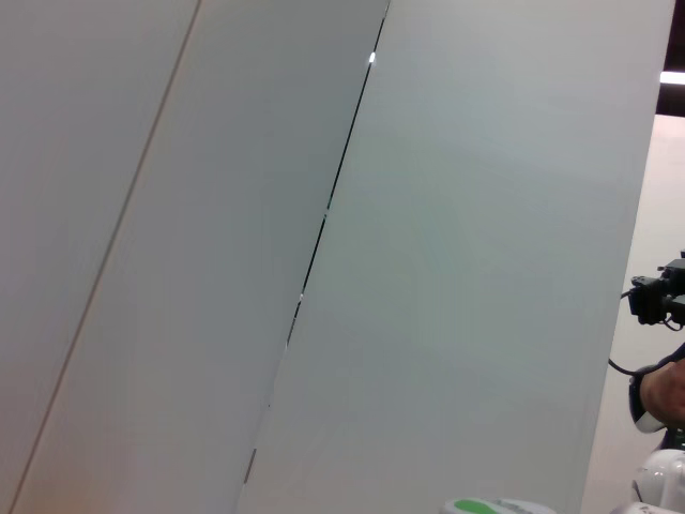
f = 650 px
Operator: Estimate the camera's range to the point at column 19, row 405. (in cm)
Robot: 45.3 centimetres
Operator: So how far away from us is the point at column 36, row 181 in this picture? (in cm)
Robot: 42.8 centimetres
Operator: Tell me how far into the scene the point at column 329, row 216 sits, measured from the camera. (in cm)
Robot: 87.9 centimetres
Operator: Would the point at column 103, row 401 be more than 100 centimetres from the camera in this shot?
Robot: No
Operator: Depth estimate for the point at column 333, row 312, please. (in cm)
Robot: 85.5 centimetres
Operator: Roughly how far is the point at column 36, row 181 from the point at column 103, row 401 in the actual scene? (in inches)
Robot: 7.8 inches
